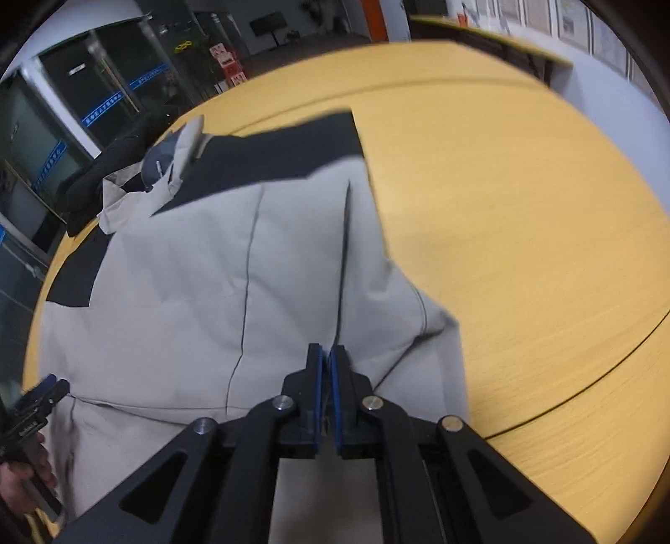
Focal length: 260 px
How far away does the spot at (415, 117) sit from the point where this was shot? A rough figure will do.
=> 229mm
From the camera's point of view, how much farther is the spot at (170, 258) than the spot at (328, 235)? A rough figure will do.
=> 25mm
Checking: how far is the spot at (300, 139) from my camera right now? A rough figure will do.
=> 233mm
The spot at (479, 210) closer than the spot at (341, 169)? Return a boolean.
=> True
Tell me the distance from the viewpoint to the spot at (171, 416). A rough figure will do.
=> 126mm
